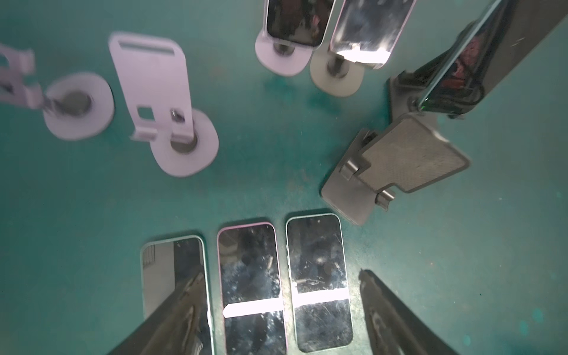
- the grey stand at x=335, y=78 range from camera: 11.9 in
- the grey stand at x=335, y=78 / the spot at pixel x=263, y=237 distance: 9.4 in
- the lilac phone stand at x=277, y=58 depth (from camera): 11.7 in
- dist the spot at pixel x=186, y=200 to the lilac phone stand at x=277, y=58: 9.0 in
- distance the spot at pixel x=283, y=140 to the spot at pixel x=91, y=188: 9.8 in
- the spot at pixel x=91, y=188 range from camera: 9.7 in
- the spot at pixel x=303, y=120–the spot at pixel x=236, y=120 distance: 3.7 in
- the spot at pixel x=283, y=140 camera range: 11.0 in
